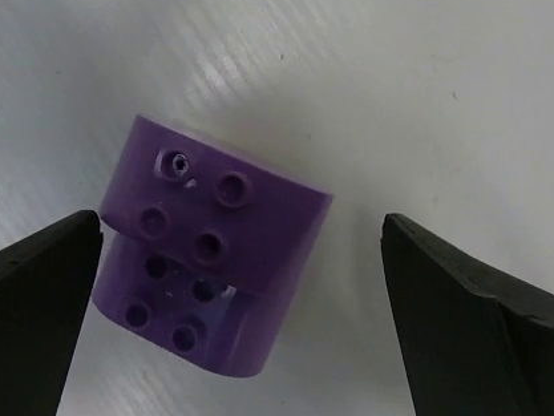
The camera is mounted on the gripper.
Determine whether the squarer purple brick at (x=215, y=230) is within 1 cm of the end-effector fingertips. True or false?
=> False
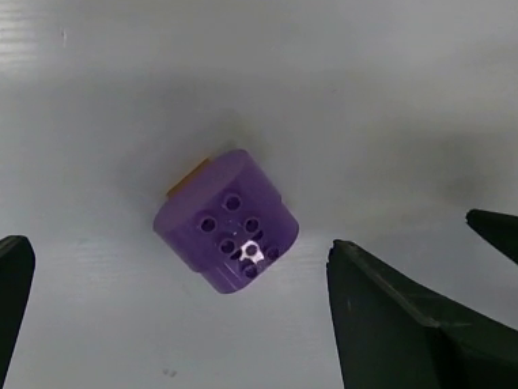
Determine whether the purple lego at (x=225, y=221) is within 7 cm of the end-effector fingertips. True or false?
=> False
